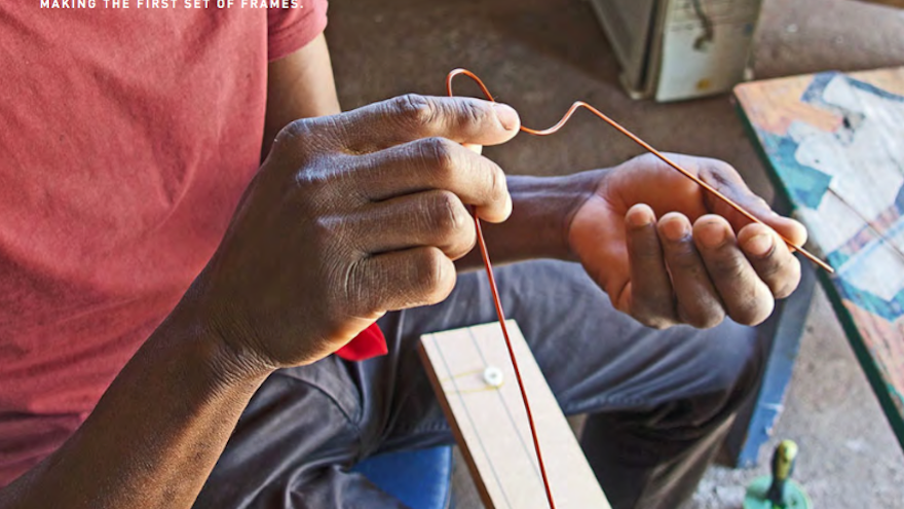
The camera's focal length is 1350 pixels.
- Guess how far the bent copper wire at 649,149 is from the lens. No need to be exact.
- 661 mm.
